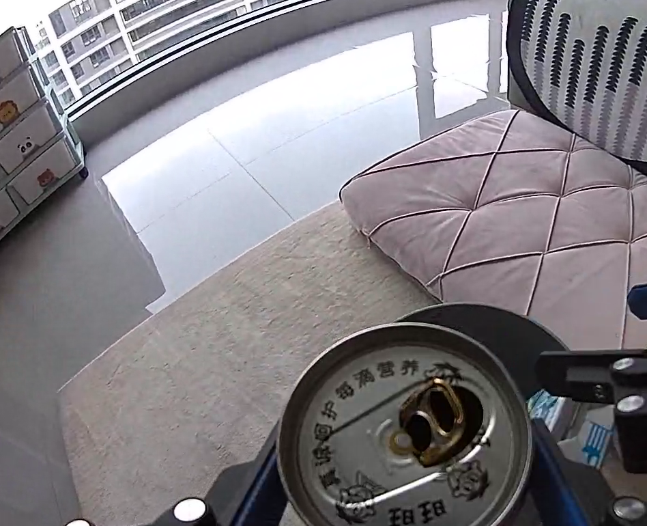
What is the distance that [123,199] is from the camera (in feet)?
4.331

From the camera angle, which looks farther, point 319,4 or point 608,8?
point 319,4

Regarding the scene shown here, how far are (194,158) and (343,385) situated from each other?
138.6 centimetres

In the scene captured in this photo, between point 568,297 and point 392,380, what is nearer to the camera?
point 392,380

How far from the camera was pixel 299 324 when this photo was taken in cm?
75.7

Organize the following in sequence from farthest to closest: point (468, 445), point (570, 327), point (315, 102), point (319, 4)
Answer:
point (319, 4)
point (315, 102)
point (570, 327)
point (468, 445)

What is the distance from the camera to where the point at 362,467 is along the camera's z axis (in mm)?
83

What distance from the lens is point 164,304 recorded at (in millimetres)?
912

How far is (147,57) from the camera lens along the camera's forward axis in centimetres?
200.3

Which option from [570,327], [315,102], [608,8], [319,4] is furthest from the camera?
[319,4]

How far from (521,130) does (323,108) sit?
72.0 centimetres

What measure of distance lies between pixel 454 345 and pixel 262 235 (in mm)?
903

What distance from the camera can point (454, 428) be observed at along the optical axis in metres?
0.082

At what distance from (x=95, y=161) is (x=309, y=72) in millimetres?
1010

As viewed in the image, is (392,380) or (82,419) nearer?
(392,380)

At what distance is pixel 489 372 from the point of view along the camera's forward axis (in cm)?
8.8

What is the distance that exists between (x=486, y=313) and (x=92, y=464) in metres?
0.761

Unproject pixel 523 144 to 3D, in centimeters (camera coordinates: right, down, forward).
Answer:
(41.7, -27.1, 81.3)

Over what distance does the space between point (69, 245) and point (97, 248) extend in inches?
7.44

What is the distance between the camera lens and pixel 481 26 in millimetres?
1885

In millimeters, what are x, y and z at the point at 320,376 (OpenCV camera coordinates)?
(-1, 27, 99)

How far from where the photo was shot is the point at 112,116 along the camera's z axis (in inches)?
71.53

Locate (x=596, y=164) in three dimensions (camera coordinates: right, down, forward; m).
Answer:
(0.556, -0.230, 0.734)
